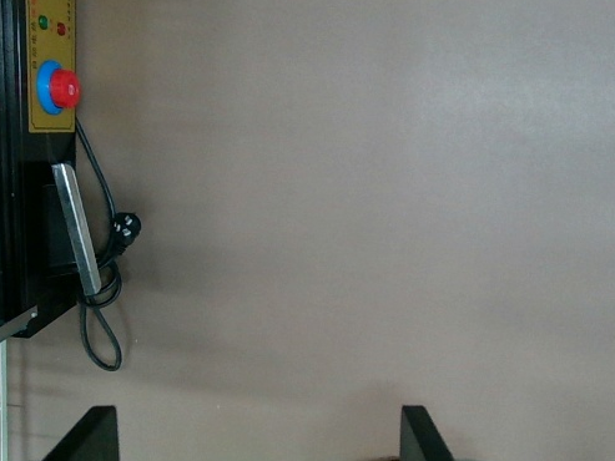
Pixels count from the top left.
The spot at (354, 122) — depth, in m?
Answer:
0.571 m
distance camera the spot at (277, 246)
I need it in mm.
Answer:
608 mm
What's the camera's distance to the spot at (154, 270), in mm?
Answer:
627 mm
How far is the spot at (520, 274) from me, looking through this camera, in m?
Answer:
0.604 m
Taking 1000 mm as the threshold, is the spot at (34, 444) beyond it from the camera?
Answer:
no
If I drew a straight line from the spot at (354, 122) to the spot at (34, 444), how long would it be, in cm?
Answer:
65.3 cm
